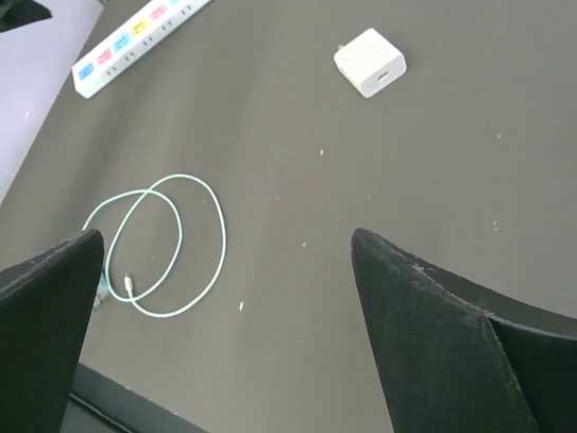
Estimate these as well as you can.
- How far ahead of the fingertips, along the approach axis, is the small plain white square block at (x=368, y=61)?
(A) 9.1 centimeters (B) 16.6 centimeters (C) 30.2 centimeters
- C
- What's the horizontal offset of the small plain white square block at (x=368, y=61) from the tool tip in this view?
(A) right 14.5 centimeters (B) left 14.5 centimeters
- A
